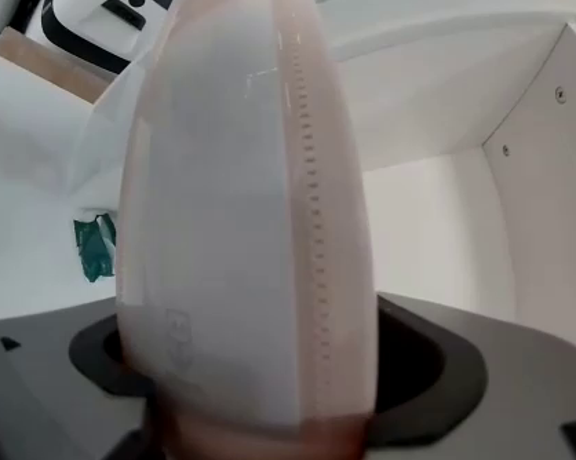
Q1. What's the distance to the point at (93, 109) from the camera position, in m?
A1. 0.327

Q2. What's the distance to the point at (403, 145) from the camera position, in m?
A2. 0.233

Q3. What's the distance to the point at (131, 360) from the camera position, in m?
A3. 0.065

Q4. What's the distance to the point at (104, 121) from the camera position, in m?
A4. 0.312

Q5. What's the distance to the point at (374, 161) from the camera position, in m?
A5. 0.276

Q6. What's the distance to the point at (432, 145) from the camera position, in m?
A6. 0.235

